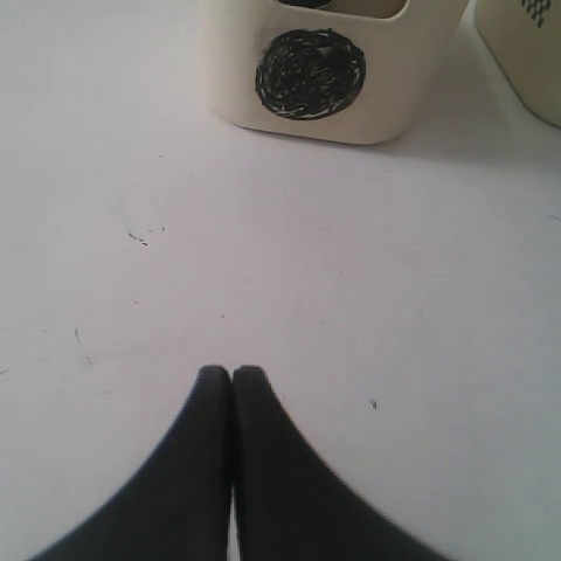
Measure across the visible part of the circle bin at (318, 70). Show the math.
Real size ~ 11.2 cm
Opposite edges: (203, 72), (431, 72)
Size in the image = 431 - 203 = 228 px
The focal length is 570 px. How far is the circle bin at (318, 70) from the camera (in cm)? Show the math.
Distance = focal length * real size / size in the image = 570 * 11.2 / 228 = 28.0 cm
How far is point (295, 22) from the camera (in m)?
0.248
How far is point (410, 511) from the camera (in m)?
0.195
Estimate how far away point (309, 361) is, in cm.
22.9
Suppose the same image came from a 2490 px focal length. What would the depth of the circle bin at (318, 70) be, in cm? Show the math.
Distance = focal length * real size / size in the image = 2490 * 11.2 / 228 = 122.3 cm
